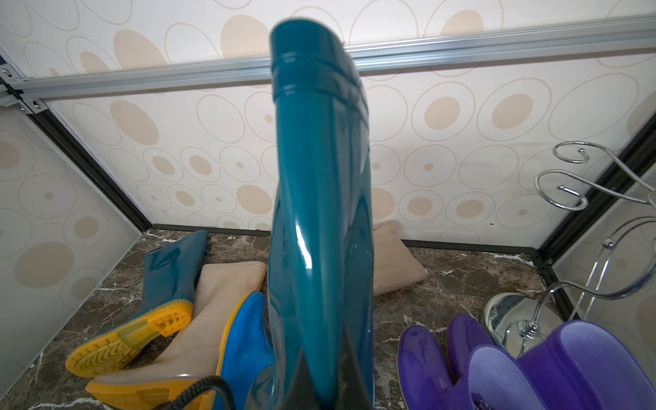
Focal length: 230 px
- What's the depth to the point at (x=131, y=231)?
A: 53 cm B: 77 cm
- B: 77 cm
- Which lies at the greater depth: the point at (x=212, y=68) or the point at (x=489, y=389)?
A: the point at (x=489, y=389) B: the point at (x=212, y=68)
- B: the point at (x=212, y=68)
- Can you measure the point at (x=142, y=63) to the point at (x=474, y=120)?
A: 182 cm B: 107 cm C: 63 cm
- C: 63 cm
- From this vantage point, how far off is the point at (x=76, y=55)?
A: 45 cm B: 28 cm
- A: 45 cm
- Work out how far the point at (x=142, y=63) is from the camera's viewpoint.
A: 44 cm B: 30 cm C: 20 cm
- A: 44 cm
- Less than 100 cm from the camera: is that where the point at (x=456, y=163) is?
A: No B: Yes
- B: Yes
